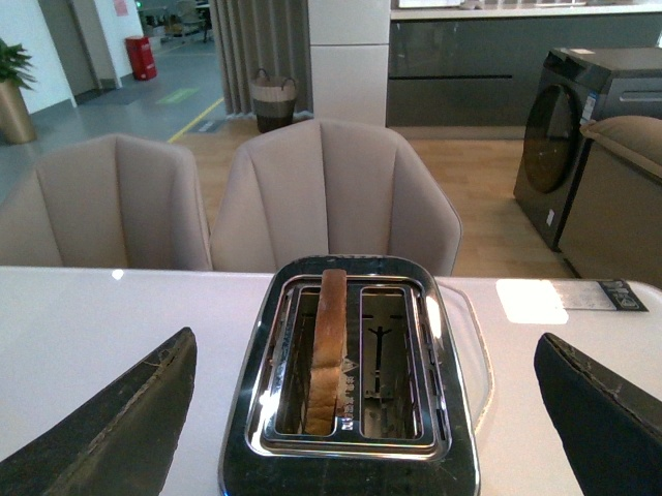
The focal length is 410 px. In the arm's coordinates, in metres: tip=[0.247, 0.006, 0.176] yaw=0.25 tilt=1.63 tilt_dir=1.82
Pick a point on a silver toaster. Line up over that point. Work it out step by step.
Silver toaster: pixel (341, 468)
Where the gripper would land: below the picture
Gap right in the picture ≈ -0.006 m
Gap up in the picture ≈ 0.070 m
Picture right, in the arm's axes = (cos(yaw), sin(yaw)) = (cos(0.25), sin(0.25)) = (0.969, 0.247)
Picture up, in the arm's axes = (-sin(yaw), cos(yaw)) = (-0.247, 0.969)
Move = gap right · picture right + gap up · picture up = -0.006 · (0.969, 0.247) + 0.070 · (-0.247, 0.969) = (-0.023, 0.066) m
Target = tip + move = (0.247, 0.006) + (-0.023, 0.066) = (0.224, 0.072) m
Length of the move = √((-0.023)² + 0.066²) = 0.070 m
Lined up already (within 0.02 m)? 0.070 ≥ 0.02, so no
